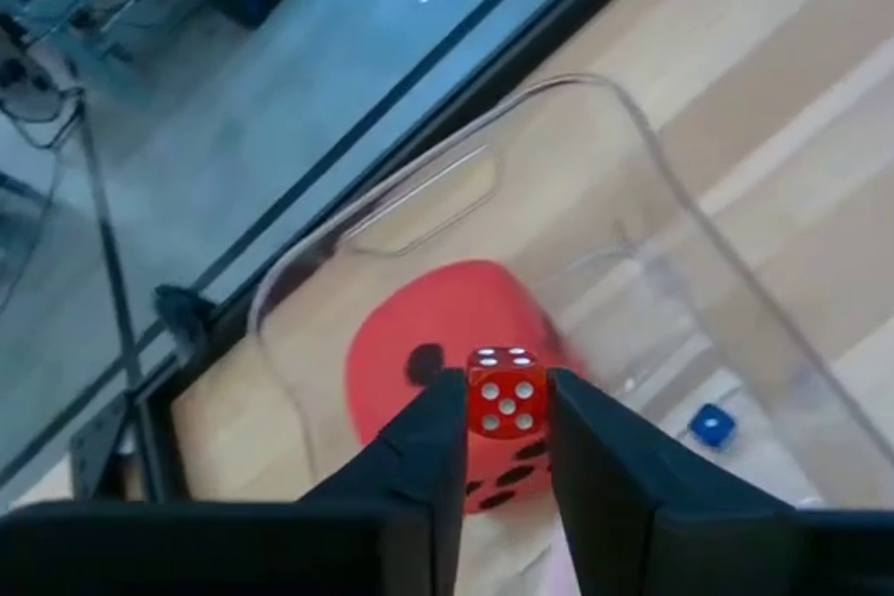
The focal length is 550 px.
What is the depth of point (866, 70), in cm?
25.8
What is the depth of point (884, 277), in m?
0.222
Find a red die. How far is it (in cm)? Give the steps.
Pixel: (504, 372)
Opposite edges: (507, 347), (507, 438)
Size in pixels = 438 − 347 = 91 px
Real size ≈ 1.7 cm
Distance from the camera = focal length × real size / size in pixels = 550 × 1.7 / 91 = 10.3 cm
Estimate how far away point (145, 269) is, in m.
2.041
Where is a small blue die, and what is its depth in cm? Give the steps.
Pixel: (711, 425)
Opposite edges: (697, 414), (730, 440)
Size in pixels = √((730 − 697)² + (440 − 414)²) = 42 px
Real size ≈ 1.6 cm
Distance from the camera = focal length × real size / size in pixels = 550 × 1.6 / 42 = 21.0 cm
